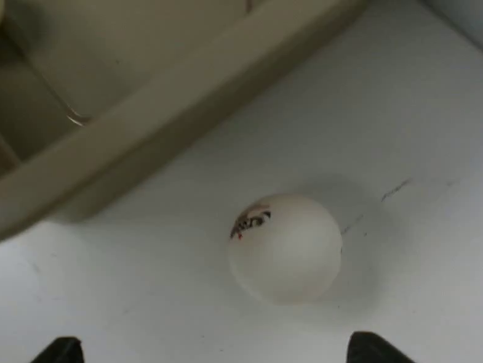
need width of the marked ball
4.2 centimeters

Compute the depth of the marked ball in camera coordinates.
19.3 centimeters

